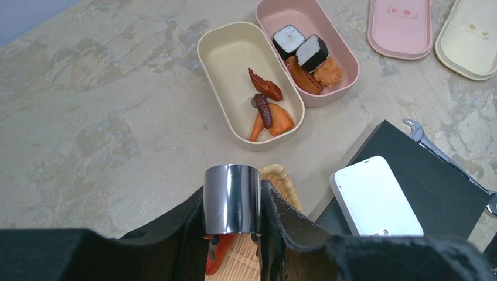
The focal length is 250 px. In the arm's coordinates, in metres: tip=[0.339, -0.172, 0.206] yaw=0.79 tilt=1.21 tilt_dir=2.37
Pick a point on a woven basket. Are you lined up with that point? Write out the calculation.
Woven basket: at (238, 269)
Going straight down, the gripper lands at: (238, 183)
Offset right in the picture: about -0.011 m
Offset up in the picture: about -0.066 m
Picture right, in the arm's axes = (cos(yaw), sin(yaw)) = (cos(0.79), sin(0.79)) = (0.704, 0.710)
Picture up, in the arm's axes = (-sin(yaw), cos(yaw)) = (-0.710, 0.704)
Move = offset right * picture right + offset up * picture up = -0.011 * (0.704, 0.710) + (-0.066) * (-0.710, 0.704) = (0.039, -0.054) m
New position = tip + move = (0.339, -0.172) + (0.039, -0.054) = (0.378, -0.226) m
Distance to move = sqrt(0.039^2 + (-0.054)^2) = 0.067 m
Lined up (within 0.02 m)? 0.067 >= 0.02, so no
